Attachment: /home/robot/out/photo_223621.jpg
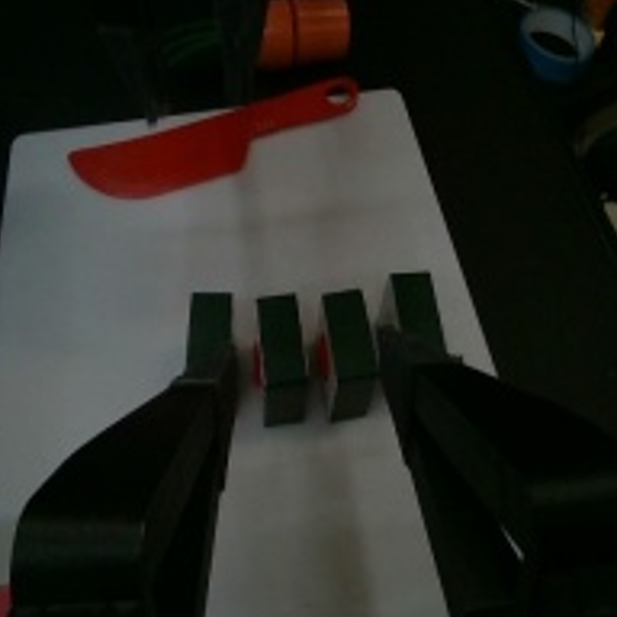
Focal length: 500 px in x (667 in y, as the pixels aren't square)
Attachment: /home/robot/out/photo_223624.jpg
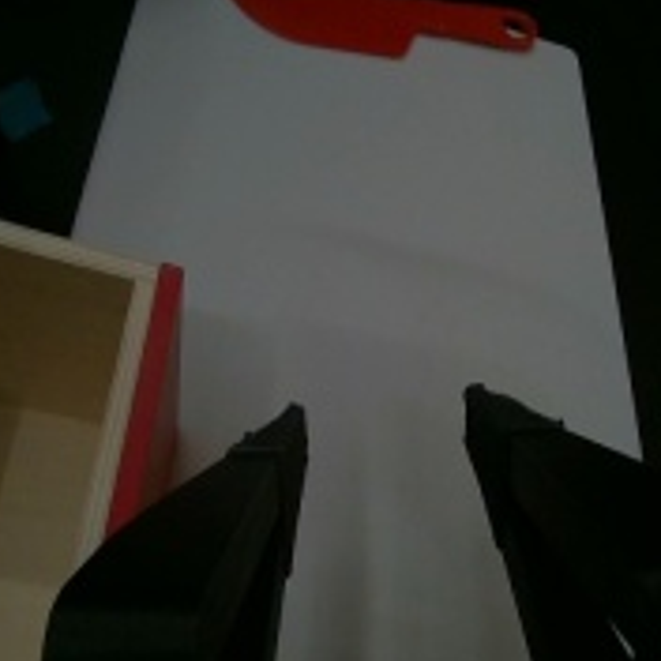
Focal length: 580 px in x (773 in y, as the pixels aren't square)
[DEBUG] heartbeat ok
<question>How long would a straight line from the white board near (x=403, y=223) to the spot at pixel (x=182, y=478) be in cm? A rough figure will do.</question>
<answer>14 cm.</answer>
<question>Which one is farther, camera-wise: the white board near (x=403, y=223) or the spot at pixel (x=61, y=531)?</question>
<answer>The white board near (x=403, y=223).</answer>
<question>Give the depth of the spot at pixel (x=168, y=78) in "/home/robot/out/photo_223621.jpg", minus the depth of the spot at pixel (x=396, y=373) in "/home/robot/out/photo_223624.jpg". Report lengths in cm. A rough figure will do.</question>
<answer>8 cm.</answer>
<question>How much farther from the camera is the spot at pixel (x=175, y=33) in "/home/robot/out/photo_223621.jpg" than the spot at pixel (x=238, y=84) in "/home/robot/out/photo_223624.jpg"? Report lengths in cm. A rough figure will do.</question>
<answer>5 cm.</answer>
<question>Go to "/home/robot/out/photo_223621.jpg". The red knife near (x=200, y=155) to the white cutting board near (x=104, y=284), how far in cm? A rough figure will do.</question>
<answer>8 cm.</answer>
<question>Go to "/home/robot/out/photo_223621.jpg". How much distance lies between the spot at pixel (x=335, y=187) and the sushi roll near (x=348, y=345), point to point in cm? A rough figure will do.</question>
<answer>11 cm.</answer>
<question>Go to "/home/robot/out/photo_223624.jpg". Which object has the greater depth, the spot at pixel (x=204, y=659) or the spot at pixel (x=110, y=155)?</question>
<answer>The spot at pixel (x=110, y=155).</answer>
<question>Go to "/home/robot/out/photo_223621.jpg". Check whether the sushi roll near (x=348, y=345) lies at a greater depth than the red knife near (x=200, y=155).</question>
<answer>Nope.</answer>
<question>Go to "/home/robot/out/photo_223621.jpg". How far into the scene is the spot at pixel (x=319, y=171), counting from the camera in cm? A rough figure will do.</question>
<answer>31 cm.</answer>
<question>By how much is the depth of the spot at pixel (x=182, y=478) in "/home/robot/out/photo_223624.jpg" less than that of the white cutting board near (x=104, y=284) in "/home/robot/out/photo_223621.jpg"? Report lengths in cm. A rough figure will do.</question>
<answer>5 cm.</answer>
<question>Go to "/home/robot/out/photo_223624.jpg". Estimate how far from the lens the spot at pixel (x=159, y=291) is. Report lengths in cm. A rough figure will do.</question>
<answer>15 cm.</answer>
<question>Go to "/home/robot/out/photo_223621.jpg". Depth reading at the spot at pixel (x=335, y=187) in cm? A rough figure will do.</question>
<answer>31 cm.</answer>
